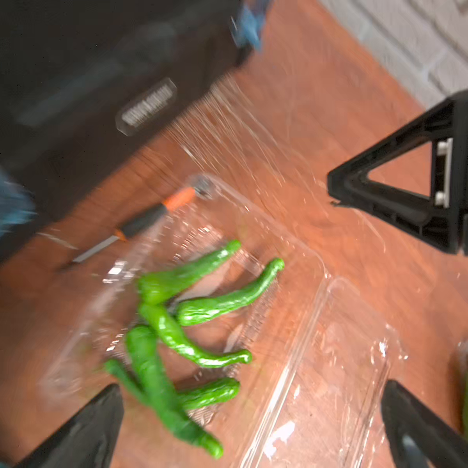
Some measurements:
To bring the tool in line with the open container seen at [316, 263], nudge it right.
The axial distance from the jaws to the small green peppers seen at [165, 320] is 9.6 cm.
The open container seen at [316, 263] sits 27.9 cm from the camera.
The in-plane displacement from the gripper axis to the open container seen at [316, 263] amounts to 6.4 cm to the right and 6.1 cm down.
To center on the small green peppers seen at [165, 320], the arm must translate left.
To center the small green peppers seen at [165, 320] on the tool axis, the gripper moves 7.3 cm to the left and 6.1 cm down.
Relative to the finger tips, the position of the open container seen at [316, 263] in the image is higher.
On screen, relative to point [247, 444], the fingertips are higher.
